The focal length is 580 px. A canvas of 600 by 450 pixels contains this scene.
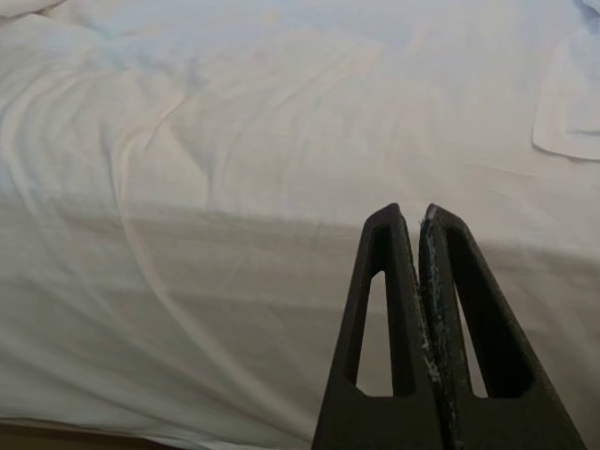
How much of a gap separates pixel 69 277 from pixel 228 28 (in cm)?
31.8

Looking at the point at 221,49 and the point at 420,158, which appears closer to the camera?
the point at 420,158

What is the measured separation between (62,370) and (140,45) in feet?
1.03

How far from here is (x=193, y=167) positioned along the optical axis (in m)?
0.42

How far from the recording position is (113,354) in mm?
461

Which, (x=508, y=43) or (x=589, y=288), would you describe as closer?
(x=589, y=288)

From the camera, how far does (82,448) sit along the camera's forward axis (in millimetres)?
735

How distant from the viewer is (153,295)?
421mm

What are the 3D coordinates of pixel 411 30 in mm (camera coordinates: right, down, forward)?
(113, -196, 582)

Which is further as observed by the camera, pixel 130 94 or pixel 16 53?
pixel 16 53

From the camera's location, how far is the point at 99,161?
17.14 inches

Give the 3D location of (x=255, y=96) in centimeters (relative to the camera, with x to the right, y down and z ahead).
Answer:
(-3.4, -10.1, 47.2)

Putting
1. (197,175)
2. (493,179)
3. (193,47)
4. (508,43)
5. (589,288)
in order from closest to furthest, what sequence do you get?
(589,288) → (493,179) → (197,175) → (508,43) → (193,47)

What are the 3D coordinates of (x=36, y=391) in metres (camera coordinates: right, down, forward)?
(-0.219, 0.141, 0.512)

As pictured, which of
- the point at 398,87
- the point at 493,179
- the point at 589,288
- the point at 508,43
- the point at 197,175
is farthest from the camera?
the point at 508,43

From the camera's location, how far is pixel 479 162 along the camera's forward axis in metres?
0.38

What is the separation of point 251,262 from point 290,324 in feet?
0.17

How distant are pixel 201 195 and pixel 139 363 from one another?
149 mm

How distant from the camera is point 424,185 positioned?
37.0 centimetres

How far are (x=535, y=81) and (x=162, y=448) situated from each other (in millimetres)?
563

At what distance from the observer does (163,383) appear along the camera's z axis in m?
0.47

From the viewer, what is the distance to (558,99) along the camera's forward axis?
416 millimetres

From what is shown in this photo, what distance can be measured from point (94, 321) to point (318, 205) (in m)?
0.20
